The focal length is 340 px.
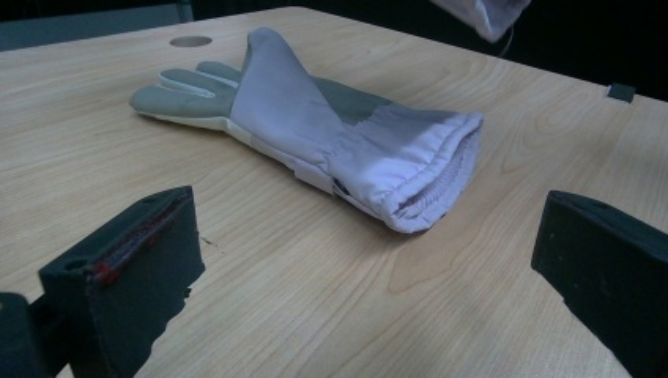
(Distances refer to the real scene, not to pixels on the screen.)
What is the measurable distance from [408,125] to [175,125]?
17.2cm

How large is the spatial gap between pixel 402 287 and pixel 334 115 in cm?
10.9

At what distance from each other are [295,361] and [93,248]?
88 millimetres

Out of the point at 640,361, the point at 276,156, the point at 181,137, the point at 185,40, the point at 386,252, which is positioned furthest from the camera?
the point at 185,40

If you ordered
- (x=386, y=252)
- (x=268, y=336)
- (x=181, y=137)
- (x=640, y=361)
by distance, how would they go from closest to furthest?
1. (x=640, y=361)
2. (x=268, y=336)
3. (x=386, y=252)
4. (x=181, y=137)

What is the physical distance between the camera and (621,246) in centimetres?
6.6

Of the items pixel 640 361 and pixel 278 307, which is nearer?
pixel 640 361

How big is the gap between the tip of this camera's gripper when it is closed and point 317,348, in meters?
0.056

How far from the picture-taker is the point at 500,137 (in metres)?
0.262

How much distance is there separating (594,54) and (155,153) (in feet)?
1.558

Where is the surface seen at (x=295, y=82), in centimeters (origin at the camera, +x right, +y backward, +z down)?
(-2.6, -22.7, -7.1)

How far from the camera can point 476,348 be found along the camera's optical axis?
0.427 feet

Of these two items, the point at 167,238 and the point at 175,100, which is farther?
the point at 175,100

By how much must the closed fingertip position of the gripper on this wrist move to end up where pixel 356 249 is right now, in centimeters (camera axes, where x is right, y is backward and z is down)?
(0.1, -5.4, 2.2)

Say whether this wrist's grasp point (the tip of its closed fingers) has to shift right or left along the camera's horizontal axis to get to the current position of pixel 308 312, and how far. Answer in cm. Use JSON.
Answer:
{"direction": "left", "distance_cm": 2.0}

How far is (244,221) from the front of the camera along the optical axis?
0.589 ft

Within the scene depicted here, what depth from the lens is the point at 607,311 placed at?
0.228 feet

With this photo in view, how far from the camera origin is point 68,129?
244mm

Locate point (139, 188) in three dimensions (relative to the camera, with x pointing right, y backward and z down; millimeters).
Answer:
(-112, -196, -1)

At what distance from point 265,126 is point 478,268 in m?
0.140

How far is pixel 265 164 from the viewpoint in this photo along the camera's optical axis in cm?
22.1

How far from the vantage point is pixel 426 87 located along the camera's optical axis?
33.5cm

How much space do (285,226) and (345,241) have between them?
0.106 feet

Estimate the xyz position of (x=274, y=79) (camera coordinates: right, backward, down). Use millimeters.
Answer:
(-39, -227, -73)

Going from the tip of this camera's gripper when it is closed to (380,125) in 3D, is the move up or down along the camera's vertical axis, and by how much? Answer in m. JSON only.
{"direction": "up", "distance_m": 0.046}

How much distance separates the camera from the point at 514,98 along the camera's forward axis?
1.058 ft

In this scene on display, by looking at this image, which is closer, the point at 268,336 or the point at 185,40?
the point at 268,336
